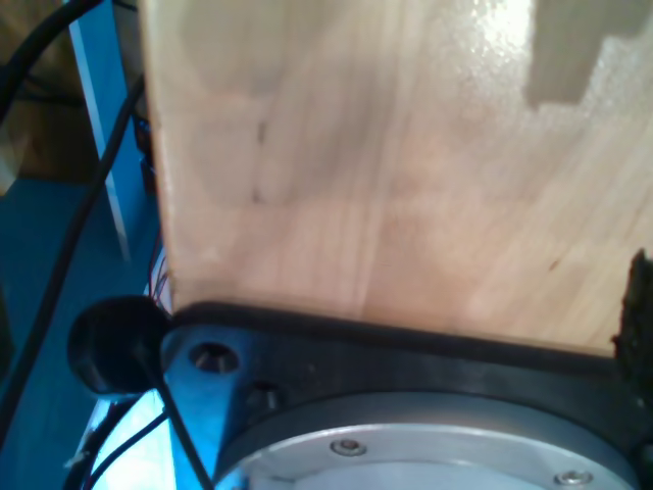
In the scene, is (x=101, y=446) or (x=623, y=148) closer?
(x=623, y=148)

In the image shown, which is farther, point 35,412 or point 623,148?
point 35,412

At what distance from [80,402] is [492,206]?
920mm

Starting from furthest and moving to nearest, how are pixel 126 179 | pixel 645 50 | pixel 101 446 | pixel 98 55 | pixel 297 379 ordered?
pixel 126 179 > pixel 98 55 > pixel 101 446 > pixel 297 379 > pixel 645 50

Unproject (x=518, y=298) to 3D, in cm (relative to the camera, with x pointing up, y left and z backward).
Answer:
(-1.0, -3.8, -12.1)

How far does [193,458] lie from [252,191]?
6.4cm

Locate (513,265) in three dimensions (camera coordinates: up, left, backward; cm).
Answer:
(-0.3, -3.5, -11.5)

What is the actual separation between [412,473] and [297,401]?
31mm

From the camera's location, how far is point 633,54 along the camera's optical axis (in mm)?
86

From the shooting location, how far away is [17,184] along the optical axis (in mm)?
1248

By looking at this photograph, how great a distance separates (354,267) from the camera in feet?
0.391

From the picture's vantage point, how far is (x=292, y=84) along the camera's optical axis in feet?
0.305

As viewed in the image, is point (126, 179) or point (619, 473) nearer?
point (619, 473)

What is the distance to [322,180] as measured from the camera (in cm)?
10.5

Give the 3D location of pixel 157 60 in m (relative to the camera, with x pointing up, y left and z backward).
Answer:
(0.028, 0.025, -0.093)

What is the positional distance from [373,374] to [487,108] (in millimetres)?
64

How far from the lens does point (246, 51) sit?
9.0 centimetres

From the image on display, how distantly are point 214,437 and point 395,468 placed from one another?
46 mm

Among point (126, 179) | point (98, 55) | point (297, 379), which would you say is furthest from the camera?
point (126, 179)

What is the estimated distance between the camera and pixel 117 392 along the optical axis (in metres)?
0.136

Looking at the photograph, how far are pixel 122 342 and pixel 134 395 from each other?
0.042 feet

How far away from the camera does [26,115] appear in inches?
44.40

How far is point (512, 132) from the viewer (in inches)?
3.77
